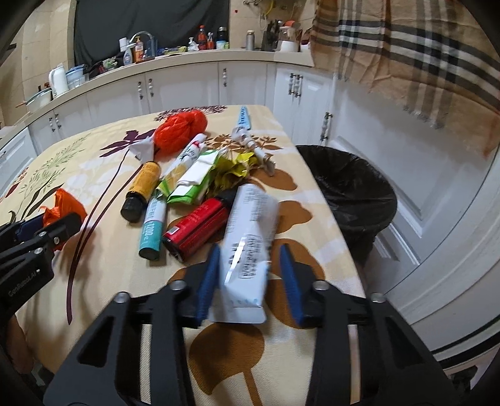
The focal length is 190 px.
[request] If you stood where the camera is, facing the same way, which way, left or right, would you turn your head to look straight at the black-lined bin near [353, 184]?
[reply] right
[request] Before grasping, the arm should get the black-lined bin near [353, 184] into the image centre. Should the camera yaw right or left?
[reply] right
